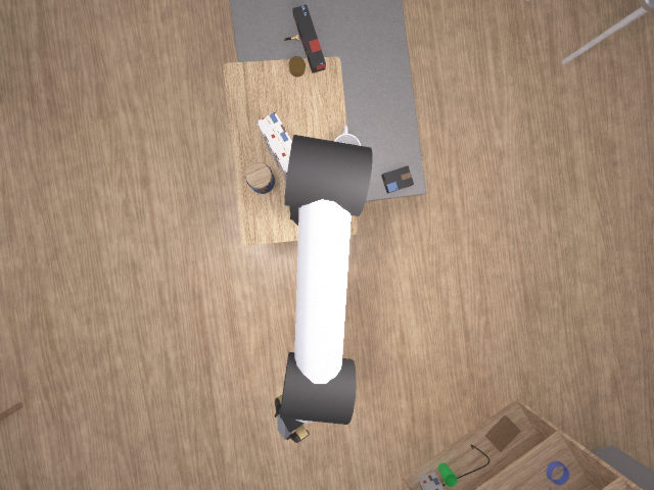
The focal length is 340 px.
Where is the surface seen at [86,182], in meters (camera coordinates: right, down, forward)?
(-1.146, -0.299, 1.635)

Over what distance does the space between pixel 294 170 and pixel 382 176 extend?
670 millimetres

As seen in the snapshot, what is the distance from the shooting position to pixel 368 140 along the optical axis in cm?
111.1

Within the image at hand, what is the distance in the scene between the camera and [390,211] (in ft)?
5.771

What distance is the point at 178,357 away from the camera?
1.685 metres

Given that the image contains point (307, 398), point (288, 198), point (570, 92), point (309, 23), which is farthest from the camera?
point (570, 92)

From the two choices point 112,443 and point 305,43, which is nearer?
point 305,43

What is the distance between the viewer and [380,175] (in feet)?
3.662

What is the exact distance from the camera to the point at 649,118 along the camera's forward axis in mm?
1868

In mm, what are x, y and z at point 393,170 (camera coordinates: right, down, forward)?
(213, -235, 1091)

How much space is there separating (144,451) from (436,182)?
1983 mm

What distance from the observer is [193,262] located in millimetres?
1683

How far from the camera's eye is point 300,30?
1050 mm

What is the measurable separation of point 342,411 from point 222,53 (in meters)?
1.728

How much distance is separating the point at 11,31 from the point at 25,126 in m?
0.441

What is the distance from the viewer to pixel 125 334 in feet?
5.454

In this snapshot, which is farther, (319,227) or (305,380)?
(305,380)

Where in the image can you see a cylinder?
(296, 66)

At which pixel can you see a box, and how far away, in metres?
[309,39], 1.052 metres
